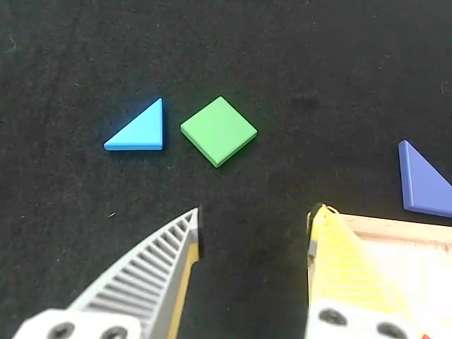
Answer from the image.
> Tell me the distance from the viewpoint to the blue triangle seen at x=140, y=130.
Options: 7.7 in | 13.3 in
7.7 in
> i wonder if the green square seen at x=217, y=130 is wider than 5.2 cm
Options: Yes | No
No
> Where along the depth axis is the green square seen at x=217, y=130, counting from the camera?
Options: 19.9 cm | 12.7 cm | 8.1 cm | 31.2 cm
19.9 cm
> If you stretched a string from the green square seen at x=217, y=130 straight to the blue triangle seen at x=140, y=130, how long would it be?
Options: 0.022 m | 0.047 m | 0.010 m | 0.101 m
0.047 m
